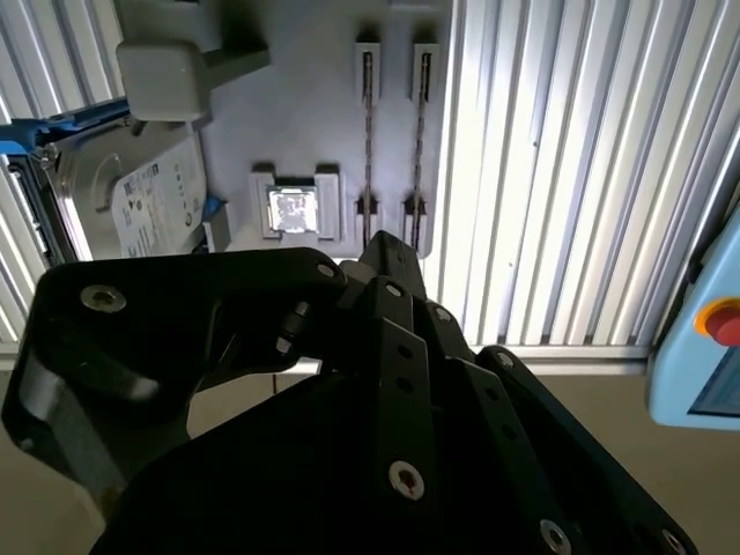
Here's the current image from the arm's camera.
**Question:** How far are the red button seen at (719, 324) and the grey parts tray seen at (302, 104) from each other?
A. 17.7 cm
B. 34.5 cm
**Answer:** B

**Question:** Please estimate how far the spot at pixel (405, 239) lies from the spot at pixel (618, 41).
A. 18.9 cm
B. 39.9 cm
C. 84.1 cm
**Answer:** A

**Question:** What is the distance between the spot at pixel (217, 69) and the spot at pixel (132, 198), measured point to point?
A. 5.7 cm
B. 8.7 cm
C. 3.8 cm
D. 13.3 cm
**Answer:** B

**Question:** the depth at the spot at pixel (217, 69)?
A. 11.6 cm
B. 20.0 cm
C. 34.4 cm
D. 6.8 cm
**Answer:** B

**Question:** Is the spot at pixel (132, 198) further back in the scene than the grey parts tray seen at (302, 104)?
A. No
B. Yes
**Answer:** A

**Question:** Along the viewing direction, how far away is the red button seen at (719, 324)?
A. 48.4 cm
B. 34.0 cm
**Answer:** B

